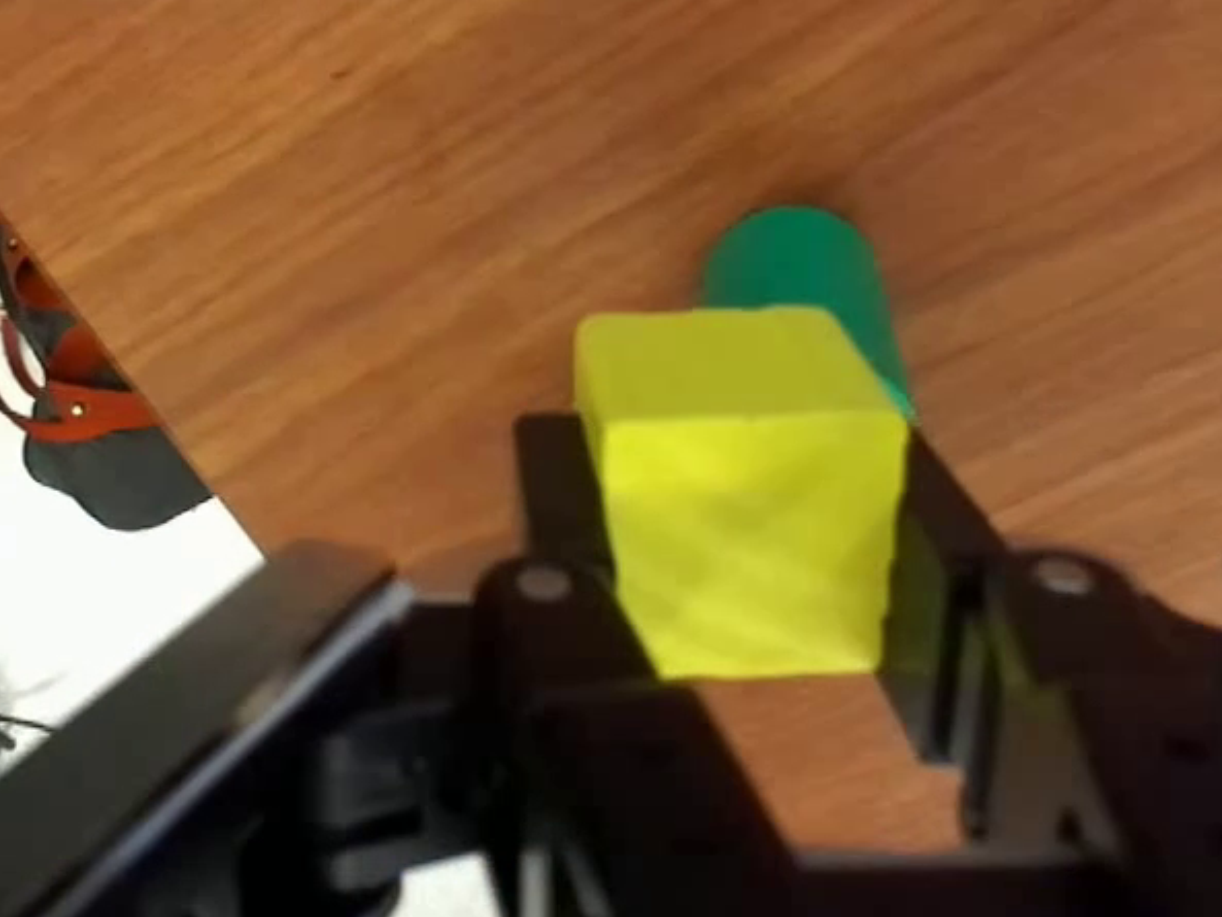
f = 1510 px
The depth of the yellow block at [744, 510] relative to the green block at [802, 258], from the camera's perspective: closer.
Vertical direction in the photo, the green block at [802, 258] to the yellow block at [744, 510]: down.
To bring the green block at [802, 258] to the horizontal middle of the image, push it to the left.
